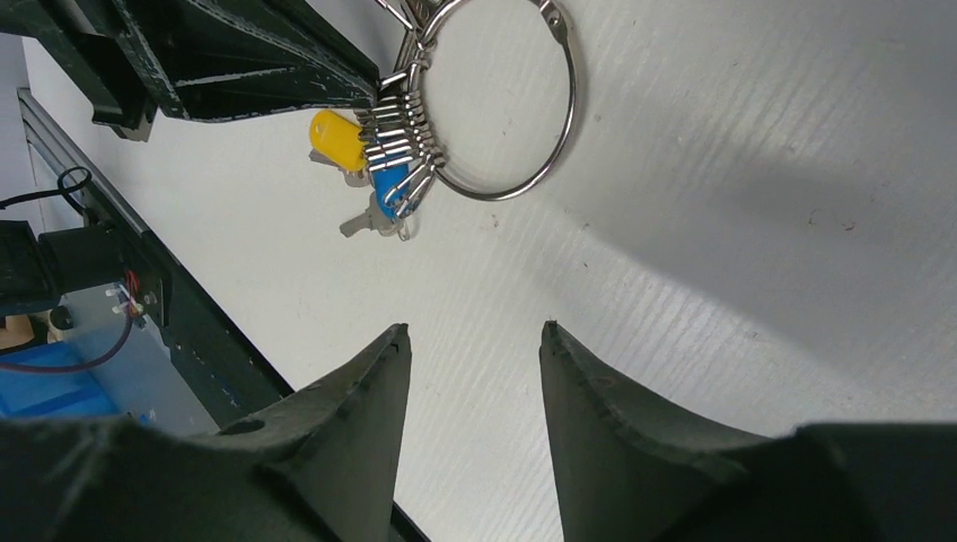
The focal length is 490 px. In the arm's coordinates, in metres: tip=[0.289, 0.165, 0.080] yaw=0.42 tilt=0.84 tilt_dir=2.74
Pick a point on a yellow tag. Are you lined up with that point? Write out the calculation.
Yellow tag: pixel (333, 132)
Going straight down, the gripper lands at: (573, 281)
Gap right in the image ≈ -0.132 m
Gap up in the image ≈ 0.058 m
Image right, in the arm's axes = (cos(yaw), sin(yaw)) = (cos(0.42), sin(0.42)) = (0.913, 0.408)
Image up, in the arm's axes = (-sin(yaw), cos(yaw)) = (-0.408, 0.913)
Move = gap right * image right + gap up * image up = -0.132 * (0.913, 0.408) + 0.058 * (-0.408, 0.913) = (-0.144, -0.001) m
Goal = tip + move = (0.289, 0.165) + (-0.144, -0.001) = (0.145, 0.164) m
Distance to move = sqrt((-0.144)^2 + (-0.001)^2) = 0.144 m
Lined up (within 0.02 m)? 0.144 >= 0.02, so no
